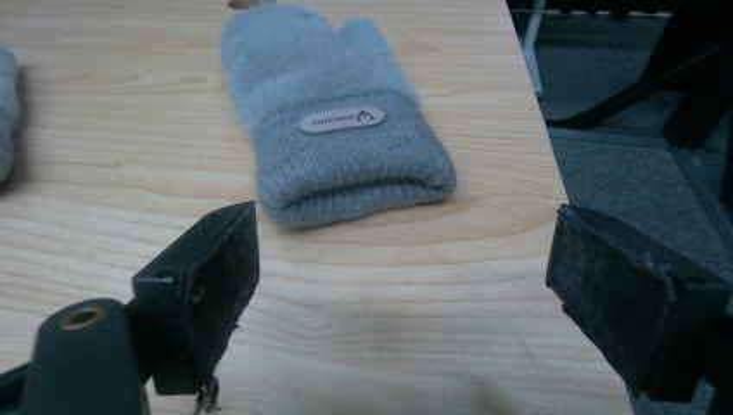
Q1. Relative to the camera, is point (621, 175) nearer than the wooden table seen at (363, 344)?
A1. no

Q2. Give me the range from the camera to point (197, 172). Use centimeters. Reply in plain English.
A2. In this image, the depth of point (197, 172) is roughly 19.6 cm.

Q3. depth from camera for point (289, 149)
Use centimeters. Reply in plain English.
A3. From the lens, point (289, 149) is about 15.4 cm away.

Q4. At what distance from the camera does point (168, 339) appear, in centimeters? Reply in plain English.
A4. Point (168, 339) has a depth from the camera of 6.4 cm.

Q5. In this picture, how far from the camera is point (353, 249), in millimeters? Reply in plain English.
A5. Looking through the camera, point (353, 249) is about 157 mm away.

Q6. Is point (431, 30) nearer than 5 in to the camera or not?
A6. no

